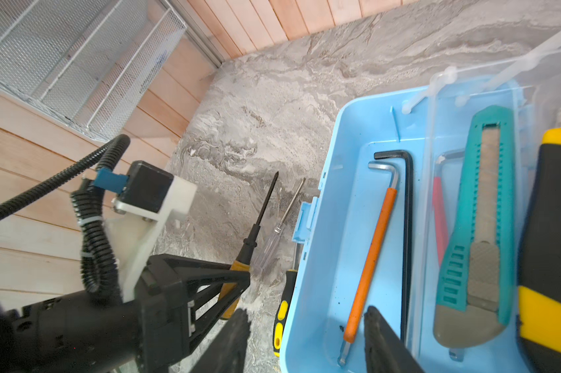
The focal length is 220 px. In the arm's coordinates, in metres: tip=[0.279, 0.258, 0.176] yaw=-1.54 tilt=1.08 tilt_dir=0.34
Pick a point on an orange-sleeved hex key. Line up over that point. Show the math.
Orange-sleeved hex key: at (375, 165)
Going straight down, the gripper lands at: (381, 325)
Error right in the picture ≈ 0.025 m, ignoring height (the point only appears left of the landing spot because of the viewpoint)
Error up in the picture ≈ 0.164 m
Picture right, in the arm's axes = (cos(yaw), sin(yaw)) = (cos(-1.54), sin(-1.54)) = (0.031, -1.000)
Picture up, in the arm's axes = (-sin(yaw), cos(yaw)) = (1.000, 0.031)
Move = error right × picture right + error up × picture up = 0.025 × (0.031, -1.000) + 0.164 × (1.000, 0.031) = (0.165, -0.020) m
New position = tip + move = (0.279, 0.258) + (0.165, -0.020) = (0.444, 0.238) m
Distance to move = √(0.165² + (-0.020)²) = 0.166 m
Lined up to begin with (within 0.02 m)? 0.166 ≥ 0.02, so no
